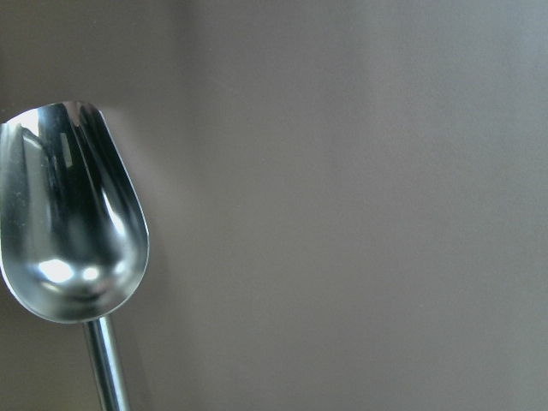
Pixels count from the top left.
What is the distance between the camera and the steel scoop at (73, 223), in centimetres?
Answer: Approximately 26.7 cm
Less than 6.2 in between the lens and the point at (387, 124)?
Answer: No
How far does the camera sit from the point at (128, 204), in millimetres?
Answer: Approximately 268 mm
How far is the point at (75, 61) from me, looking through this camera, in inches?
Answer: Approximately 10.6 in
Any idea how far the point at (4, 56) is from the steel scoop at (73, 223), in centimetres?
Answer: Approximately 12.2 cm
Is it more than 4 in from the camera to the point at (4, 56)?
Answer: Yes
